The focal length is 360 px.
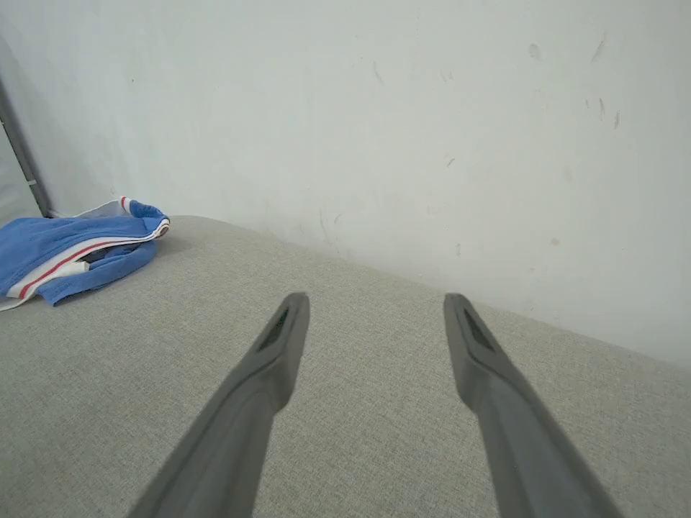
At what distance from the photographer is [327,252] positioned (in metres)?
0.699

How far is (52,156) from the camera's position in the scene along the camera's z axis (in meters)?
1.333

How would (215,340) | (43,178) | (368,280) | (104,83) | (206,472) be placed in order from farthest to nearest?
(43,178), (104,83), (368,280), (215,340), (206,472)

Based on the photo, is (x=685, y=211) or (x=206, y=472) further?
(x=685, y=211)

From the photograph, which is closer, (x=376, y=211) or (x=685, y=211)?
(x=685, y=211)

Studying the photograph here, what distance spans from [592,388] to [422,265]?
1.080 ft

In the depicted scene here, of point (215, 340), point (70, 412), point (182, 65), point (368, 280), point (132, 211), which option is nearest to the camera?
point (70, 412)

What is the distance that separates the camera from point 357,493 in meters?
0.207

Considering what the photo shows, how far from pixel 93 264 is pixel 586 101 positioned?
57.9 centimetres

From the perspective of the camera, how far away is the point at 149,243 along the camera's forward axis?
486mm

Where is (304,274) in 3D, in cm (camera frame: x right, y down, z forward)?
(-5.1, 1.9, 44.9)

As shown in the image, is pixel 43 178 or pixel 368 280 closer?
pixel 368 280

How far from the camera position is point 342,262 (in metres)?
0.487

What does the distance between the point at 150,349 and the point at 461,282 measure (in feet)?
1.373

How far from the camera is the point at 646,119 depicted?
1.086 ft

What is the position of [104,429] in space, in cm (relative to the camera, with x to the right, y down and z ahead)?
(-16.6, 11.8, 25.6)

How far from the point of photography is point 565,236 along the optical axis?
0.427 metres

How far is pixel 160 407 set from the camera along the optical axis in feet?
0.877

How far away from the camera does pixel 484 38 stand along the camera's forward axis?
39.0 cm

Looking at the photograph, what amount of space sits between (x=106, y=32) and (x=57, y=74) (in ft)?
1.223

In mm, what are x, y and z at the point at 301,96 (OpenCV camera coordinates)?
(-71, -262, 578)

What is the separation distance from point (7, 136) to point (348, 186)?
148.2 cm
